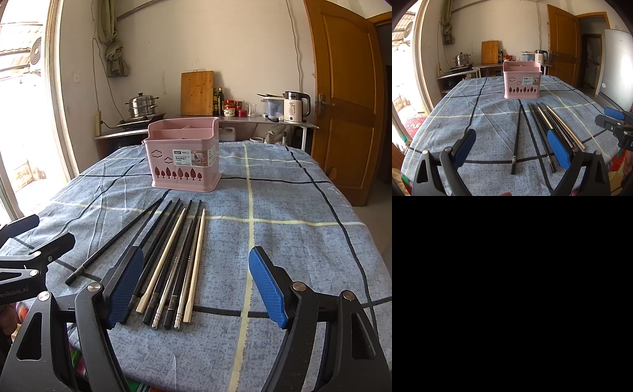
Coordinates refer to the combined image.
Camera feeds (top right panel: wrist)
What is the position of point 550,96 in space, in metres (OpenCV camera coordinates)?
(0.165, -0.029, 0.367)

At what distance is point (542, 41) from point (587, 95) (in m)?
2.021

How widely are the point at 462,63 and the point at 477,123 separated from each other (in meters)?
1.355

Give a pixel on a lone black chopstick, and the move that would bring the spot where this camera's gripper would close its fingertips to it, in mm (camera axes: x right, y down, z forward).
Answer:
[517, 136], offset (14, 40, 75)

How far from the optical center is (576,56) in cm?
132.3

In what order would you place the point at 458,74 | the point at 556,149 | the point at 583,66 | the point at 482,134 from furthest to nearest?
the point at 583,66, the point at 458,74, the point at 482,134, the point at 556,149

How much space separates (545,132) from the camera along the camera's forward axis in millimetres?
207

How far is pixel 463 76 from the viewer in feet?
4.297

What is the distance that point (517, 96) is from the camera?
368 mm

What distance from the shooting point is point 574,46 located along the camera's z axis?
1.210 metres

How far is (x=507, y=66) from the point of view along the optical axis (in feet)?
1.250

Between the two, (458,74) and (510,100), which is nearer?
(510,100)

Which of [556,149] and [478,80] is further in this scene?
[478,80]

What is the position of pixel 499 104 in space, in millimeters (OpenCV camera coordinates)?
(-41, 3, 321)

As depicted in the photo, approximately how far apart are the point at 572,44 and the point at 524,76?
68.22 inches

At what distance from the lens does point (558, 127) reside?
22.2cm

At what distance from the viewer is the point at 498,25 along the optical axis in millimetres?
1231

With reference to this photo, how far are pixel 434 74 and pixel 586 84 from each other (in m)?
4.322
